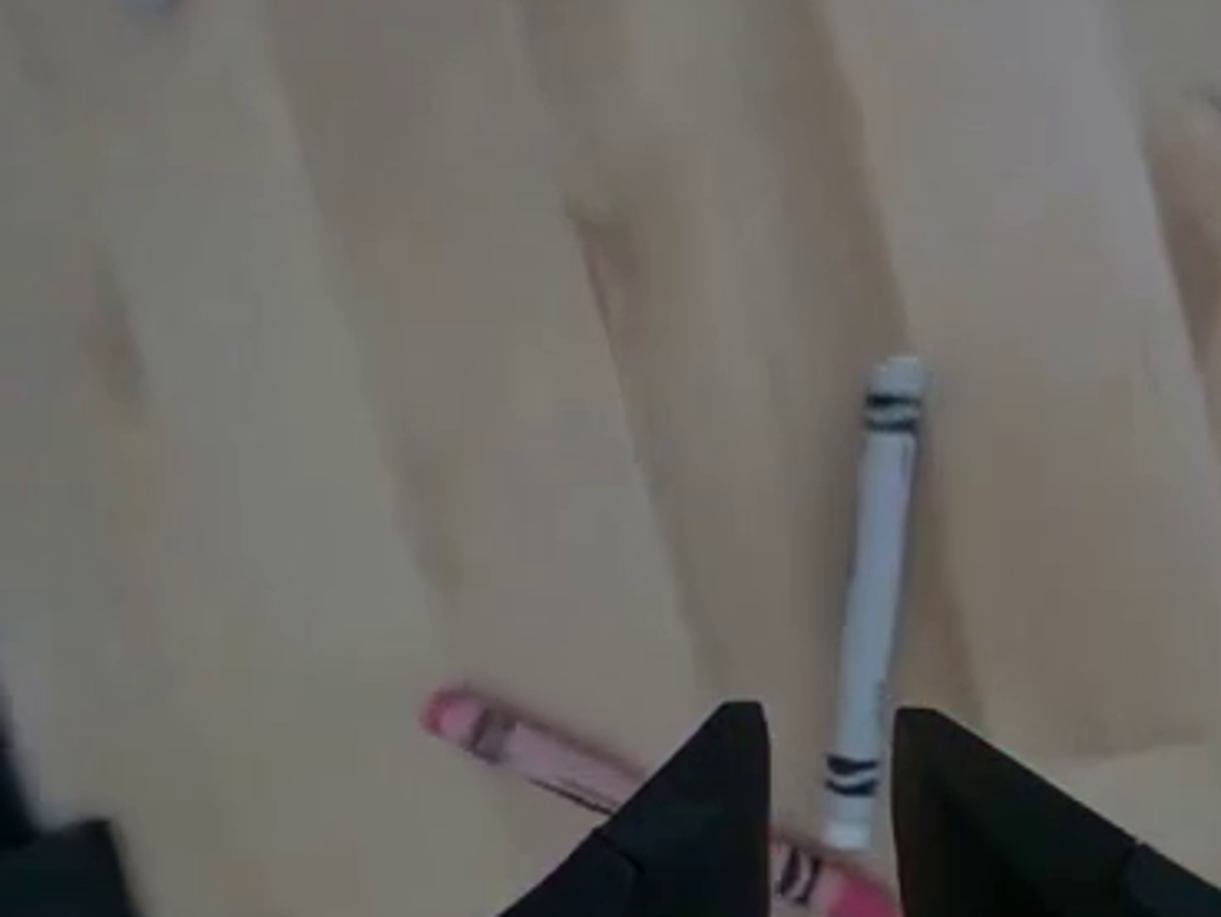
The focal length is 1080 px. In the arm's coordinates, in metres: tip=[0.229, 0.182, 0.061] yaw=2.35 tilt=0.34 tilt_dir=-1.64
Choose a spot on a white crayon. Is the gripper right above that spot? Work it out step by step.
White crayon: at (868, 584)
Where the gripper would land: (900, 622)
Gap right in the picture ~ -0.005 m
Gap up in the picture ~ 0.006 m
Picture right, in the arm's axes = (cos(yaw), sin(yaw)) = (cos(2.35), sin(2.35)) = (-0.703, 0.711)
Picture up, in the arm's axes = (-sin(yaw), cos(yaw)) = (-0.711, -0.703)
Move = gap right * picture right + gap up * picture up = -0.005 * (-0.703, 0.711) + 0.006 * (-0.711, -0.703) = (-0.001, -0.008) m
Goal = tip + move = (0.229, 0.182) + (-0.001, -0.008) = (0.228, 0.174) m
Length of the move = sqrt((-0.001)**2 + (-0.008)**2) = 0.008 m
Lined up (within 0.02 m)? 0.008 < 0.02, so yes
